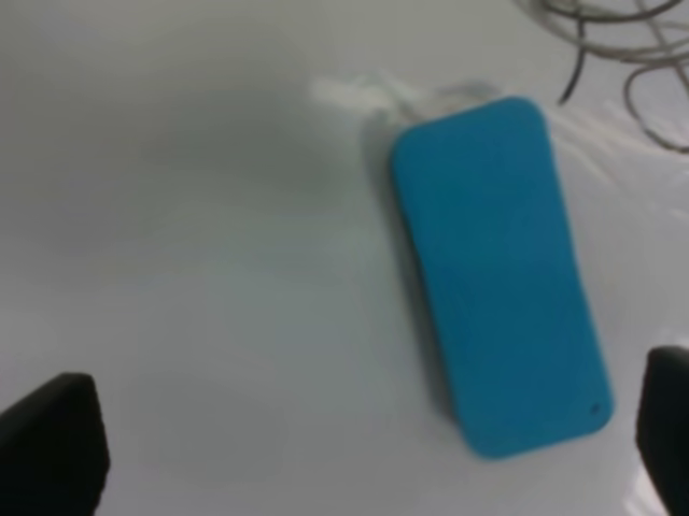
Question: What's the depth of the eraser at (495,270) in this frame?
Answer: around 18.2 centimetres

Question: What's the depth of the scribble at (624,55) in this frame?
Answer: around 19.1 centimetres

Question: What's the depth of the surface at (411,137) in this frame?
Answer: around 18.0 centimetres

Question: What's the depth of the surface at (423,144) in this frame?
Answer: around 18.0 centimetres

Question: What's the depth of the surface at (504,353) in this frame?
Answer: around 18.3 centimetres

